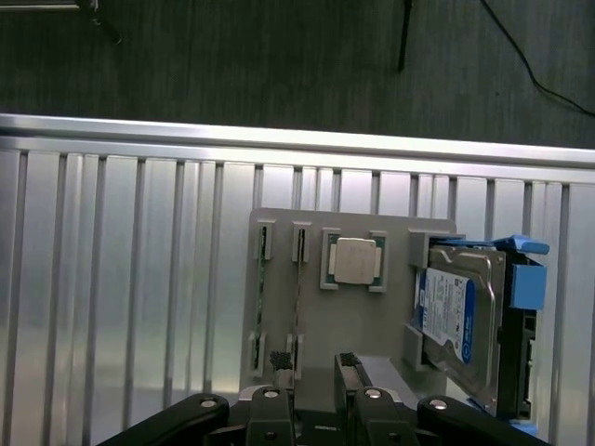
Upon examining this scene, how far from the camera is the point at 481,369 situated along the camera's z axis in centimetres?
23.5

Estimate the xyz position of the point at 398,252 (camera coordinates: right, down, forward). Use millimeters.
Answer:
(101, 25, 365)

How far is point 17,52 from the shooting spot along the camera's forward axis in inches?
47.39

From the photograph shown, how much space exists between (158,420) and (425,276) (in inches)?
11.29

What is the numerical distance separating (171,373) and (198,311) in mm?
69

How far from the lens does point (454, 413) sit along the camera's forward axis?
0.098 meters

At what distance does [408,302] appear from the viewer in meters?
0.364

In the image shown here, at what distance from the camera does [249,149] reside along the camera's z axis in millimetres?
374

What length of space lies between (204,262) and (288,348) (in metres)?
0.119

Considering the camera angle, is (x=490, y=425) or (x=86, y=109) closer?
(x=490, y=425)

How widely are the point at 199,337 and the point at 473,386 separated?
0.820ft

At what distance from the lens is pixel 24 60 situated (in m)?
1.202

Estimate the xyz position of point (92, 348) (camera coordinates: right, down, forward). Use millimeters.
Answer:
(-207, 123, 367)

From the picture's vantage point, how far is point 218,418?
0.326 feet

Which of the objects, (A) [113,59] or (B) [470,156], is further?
(A) [113,59]

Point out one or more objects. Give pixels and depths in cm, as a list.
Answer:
- square processor (353, 261): 35.1 cm
- grey holder (373, 321): 36.3 cm
- blue-labelled hard drive (455, 315): 27.4 cm

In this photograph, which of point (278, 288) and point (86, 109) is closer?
point (278, 288)

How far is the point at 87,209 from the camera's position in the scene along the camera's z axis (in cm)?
36.8
